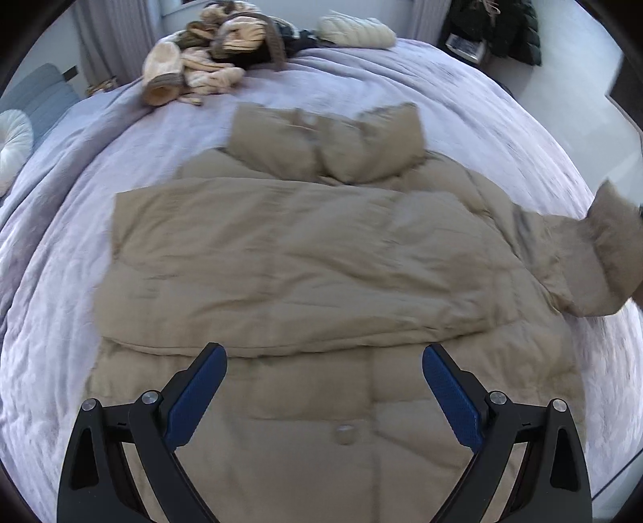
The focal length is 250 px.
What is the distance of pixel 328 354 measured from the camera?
0.173 m

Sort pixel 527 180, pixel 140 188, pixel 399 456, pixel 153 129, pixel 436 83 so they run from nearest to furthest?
pixel 399 456, pixel 140 188, pixel 527 180, pixel 153 129, pixel 436 83

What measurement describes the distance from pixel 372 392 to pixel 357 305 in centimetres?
6.4

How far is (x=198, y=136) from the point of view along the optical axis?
0.333 m

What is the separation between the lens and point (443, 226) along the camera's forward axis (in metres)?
0.199

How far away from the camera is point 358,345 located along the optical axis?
0.570 feet

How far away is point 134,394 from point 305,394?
15.0 cm

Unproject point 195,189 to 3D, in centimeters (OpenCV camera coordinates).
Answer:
(-12.0, -8.0, 20.1)

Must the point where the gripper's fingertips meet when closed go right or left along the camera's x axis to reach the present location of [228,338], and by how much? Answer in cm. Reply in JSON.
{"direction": "left", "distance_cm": 6.6}

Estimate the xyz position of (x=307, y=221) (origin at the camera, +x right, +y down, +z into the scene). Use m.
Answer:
(-0.013, -0.043, 0.197)

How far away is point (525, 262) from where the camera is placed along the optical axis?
20.7cm

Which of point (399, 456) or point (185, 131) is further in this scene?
point (185, 131)

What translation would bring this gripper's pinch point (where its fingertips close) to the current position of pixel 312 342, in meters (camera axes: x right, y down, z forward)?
(-0.008, 0.012, 0.036)

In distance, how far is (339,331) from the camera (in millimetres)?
166

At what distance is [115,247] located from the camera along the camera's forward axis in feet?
0.674

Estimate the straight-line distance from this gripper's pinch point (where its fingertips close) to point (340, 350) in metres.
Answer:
0.050

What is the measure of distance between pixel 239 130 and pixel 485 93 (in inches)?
29.05

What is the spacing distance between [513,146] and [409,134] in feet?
1.110

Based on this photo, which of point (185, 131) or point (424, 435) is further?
point (185, 131)

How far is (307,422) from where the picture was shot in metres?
0.150

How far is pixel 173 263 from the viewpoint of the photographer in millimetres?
185

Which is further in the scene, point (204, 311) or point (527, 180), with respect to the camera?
point (527, 180)

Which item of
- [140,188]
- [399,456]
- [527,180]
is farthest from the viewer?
[527,180]

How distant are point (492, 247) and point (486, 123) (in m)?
0.403

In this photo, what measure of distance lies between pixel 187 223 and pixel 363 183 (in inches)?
7.09

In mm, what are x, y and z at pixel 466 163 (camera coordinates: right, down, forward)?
(221, -172, 311)

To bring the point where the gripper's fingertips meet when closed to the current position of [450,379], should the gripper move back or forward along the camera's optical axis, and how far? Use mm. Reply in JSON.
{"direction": "back", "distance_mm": 52}
